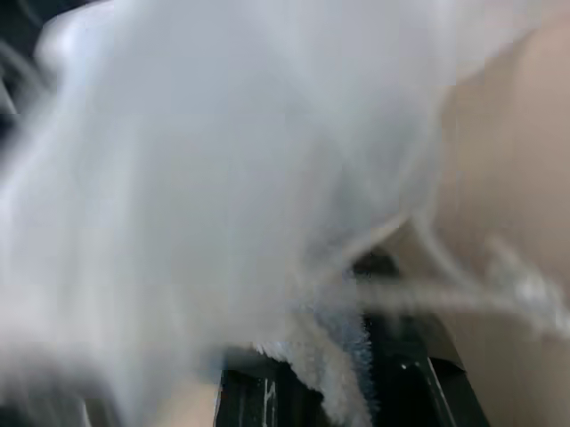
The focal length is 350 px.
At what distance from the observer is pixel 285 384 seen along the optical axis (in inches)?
2.18

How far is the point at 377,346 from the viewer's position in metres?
0.058

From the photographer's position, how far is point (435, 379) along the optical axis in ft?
0.180

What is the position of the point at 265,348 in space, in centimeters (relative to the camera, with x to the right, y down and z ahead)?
(-0.3, 2.3, 6.1)

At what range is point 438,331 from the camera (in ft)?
0.212

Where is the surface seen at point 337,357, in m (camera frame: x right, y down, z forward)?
(0.010, 0.024, 0.059)

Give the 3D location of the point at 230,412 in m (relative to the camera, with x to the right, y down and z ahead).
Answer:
(-0.008, 0.031, 0.055)

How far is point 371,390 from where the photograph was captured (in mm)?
58

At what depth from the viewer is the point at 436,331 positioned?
6.4cm

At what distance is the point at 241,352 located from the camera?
0.061m

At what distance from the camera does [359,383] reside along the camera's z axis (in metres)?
0.058

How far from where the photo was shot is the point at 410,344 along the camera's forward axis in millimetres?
57
